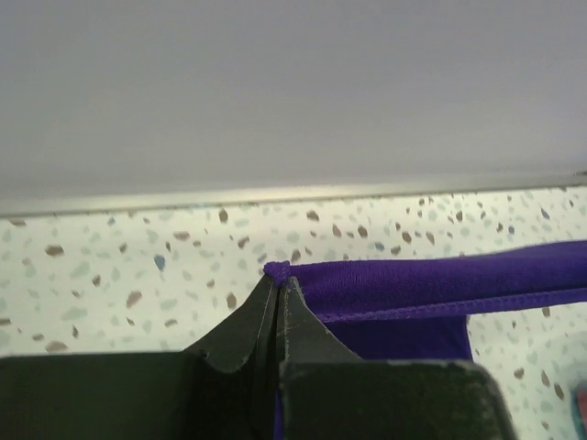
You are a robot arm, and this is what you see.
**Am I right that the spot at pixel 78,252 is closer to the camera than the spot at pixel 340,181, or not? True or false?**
True

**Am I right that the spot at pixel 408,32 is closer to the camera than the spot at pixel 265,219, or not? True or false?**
True

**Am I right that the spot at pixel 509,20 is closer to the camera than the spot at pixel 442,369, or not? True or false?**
False

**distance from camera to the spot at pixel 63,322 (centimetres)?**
Close to 39.9 cm.

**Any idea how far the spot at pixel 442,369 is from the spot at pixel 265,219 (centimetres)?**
About 47.9 cm, straight-line.

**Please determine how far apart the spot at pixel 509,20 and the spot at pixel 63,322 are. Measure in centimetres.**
Best guess: 56.3 cm.

